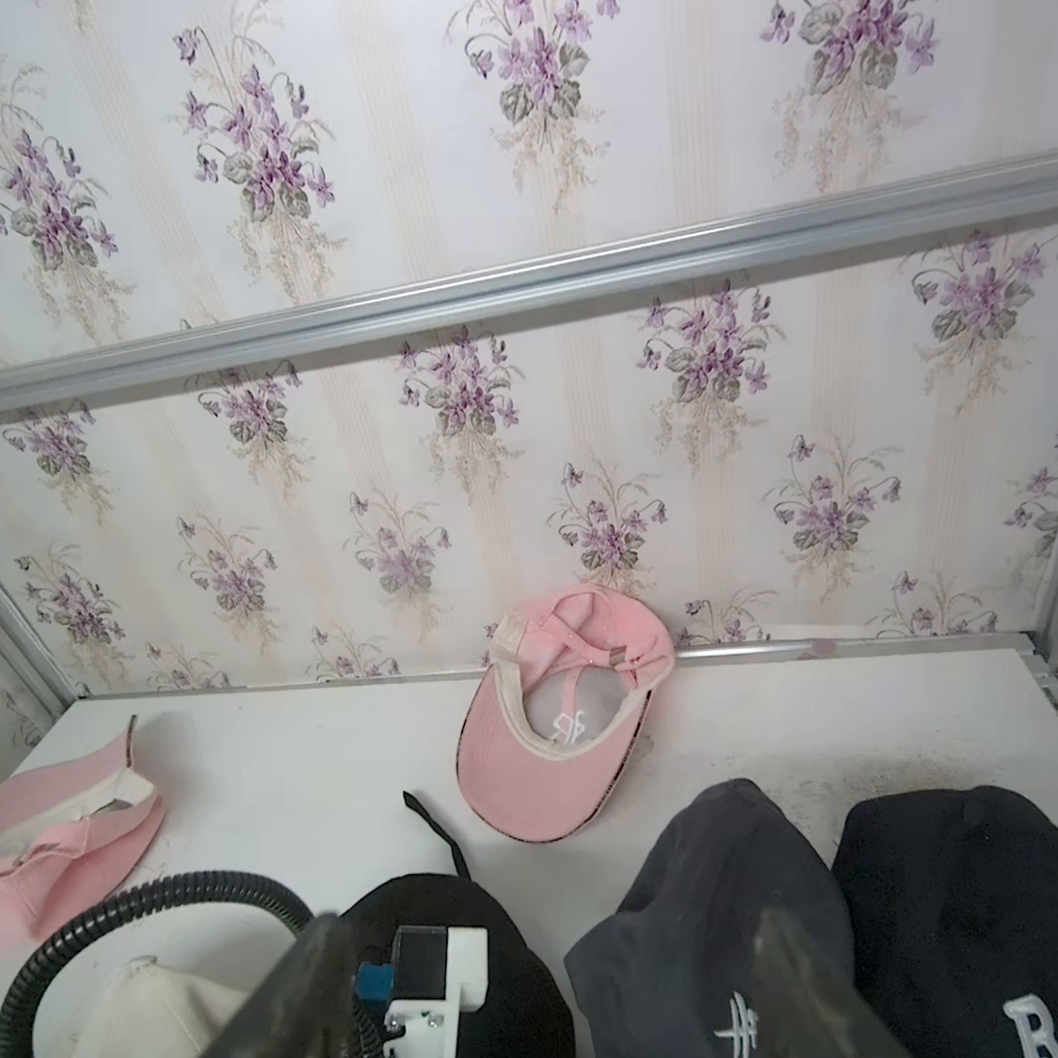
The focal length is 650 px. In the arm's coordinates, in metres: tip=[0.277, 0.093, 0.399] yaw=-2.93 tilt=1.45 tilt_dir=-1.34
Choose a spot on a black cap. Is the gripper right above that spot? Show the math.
Black cap: pixel (1000, 960)
Where the gripper would land: below the picture
Offset right in the picture ≈ 0.197 m
Offset up in the picture ≈ 0.142 m
Picture right, in the arm's axes = (cos(yaw), sin(yaw)) = (cos(-2.93), sin(-2.93)) = (-0.978, -0.210)
Picture up, in the arm's axes = (-sin(yaw), cos(yaw)) = (0.210, -0.978)
Move = offset right * picture right + offset up * picture up = 0.197 * (-0.978, -0.210) + 0.142 * (0.210, -0.978) = (-0.163, -0.180) m
Goal = tip + move = (0.277, 0.093) + (-0.163, -0.180) = (0.114, -0.087) m
Distance to move = sqrt((-0.163)^2 + (-0.180)^2) = 0.243 m
Lined up (within 0.02 m)? 0.243 >= 0.02, so no
